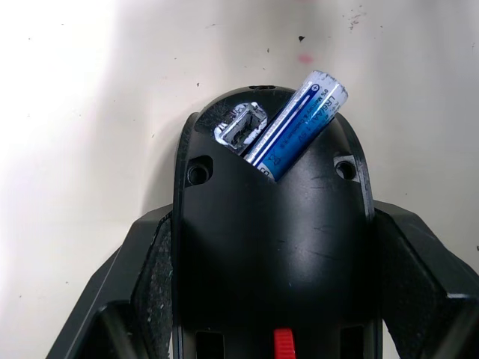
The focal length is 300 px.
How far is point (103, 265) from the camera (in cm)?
6.4
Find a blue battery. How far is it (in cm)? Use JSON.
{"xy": [316, 101], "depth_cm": 8.3}
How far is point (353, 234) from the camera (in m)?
0.080
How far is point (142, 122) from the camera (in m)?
0.116
